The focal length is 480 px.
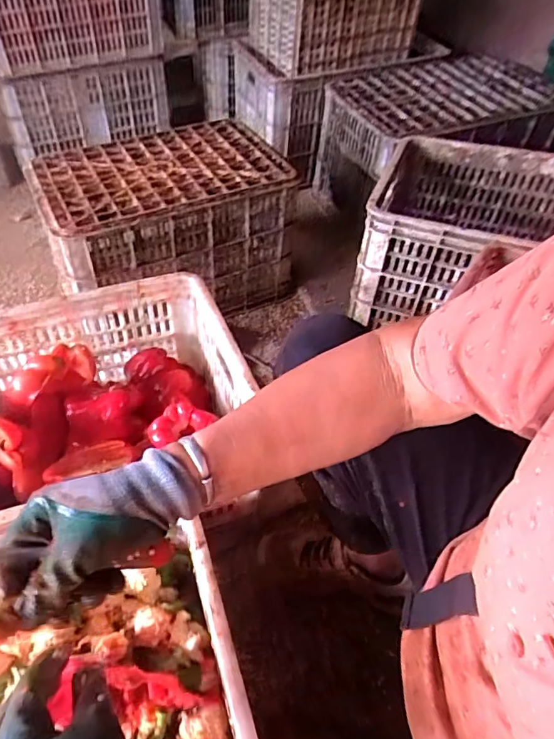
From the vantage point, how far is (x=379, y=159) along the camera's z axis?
3.994 feet

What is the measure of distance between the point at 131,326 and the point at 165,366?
0.090m

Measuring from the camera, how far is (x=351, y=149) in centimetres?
130.7

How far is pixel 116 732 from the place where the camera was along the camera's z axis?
27.7 cm

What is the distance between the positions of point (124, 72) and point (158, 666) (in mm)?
1759

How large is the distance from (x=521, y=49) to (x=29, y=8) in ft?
4.388

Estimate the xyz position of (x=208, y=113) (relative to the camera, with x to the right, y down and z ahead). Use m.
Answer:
(-0.262, -0.915, 1.838)

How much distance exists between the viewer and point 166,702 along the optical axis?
16.35 inches

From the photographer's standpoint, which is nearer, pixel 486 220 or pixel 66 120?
pixel 486 220

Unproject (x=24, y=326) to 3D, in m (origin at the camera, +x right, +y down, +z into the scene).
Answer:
(-0.397, -0.065, 0.715)

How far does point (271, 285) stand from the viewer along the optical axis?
1.208 m

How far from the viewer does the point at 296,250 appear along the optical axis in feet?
4.340

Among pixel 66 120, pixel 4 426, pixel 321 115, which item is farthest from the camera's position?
pixel 66 120

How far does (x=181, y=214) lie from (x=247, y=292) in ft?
0.906

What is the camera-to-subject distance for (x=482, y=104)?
4.188ft

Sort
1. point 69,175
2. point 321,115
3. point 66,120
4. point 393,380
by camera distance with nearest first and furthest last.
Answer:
point 393,380, point 69,175, point 321,115, point 66,120

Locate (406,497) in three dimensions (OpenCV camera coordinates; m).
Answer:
(0.119, 0.123, 0.453)

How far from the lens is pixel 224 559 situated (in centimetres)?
73.3

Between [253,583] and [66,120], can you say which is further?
[66,120]

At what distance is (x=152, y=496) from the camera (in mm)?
304

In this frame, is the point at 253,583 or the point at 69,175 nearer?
the point at 253,583

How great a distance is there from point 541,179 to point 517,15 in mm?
694

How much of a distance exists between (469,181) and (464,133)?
129 mm
